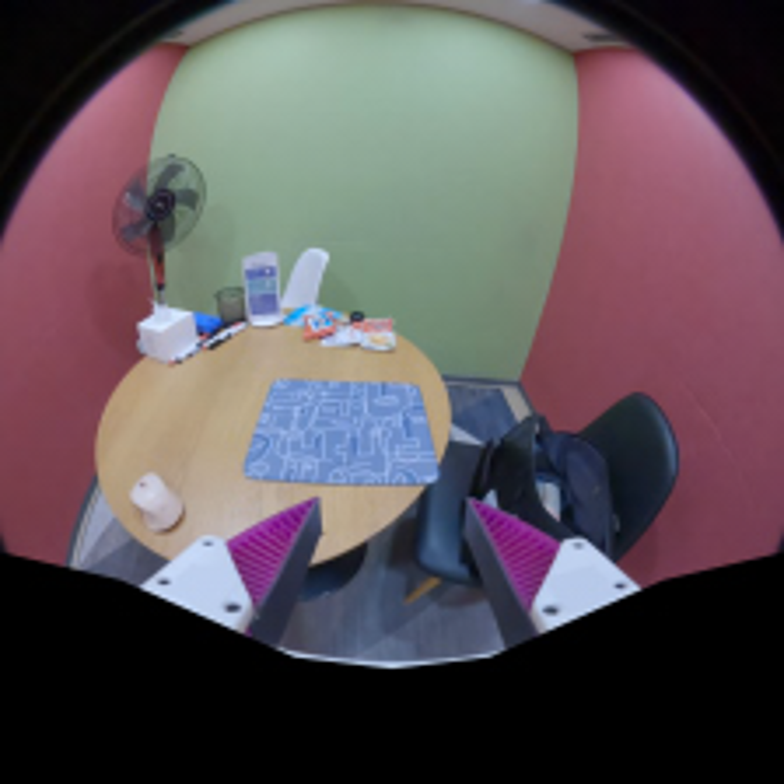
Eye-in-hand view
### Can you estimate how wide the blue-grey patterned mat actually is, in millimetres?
Around 296 mm.

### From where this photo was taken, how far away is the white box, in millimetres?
Around 577 mm.

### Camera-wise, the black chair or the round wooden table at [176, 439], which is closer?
The round wooden table.

